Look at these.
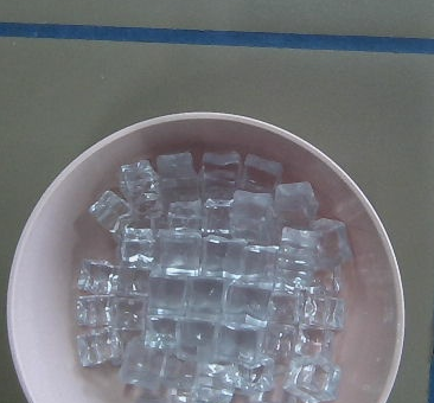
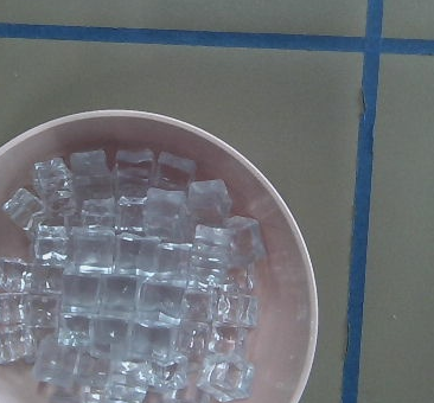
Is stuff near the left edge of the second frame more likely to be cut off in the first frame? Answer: no
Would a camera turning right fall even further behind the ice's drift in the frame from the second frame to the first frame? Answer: no
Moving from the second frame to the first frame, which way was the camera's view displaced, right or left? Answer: left
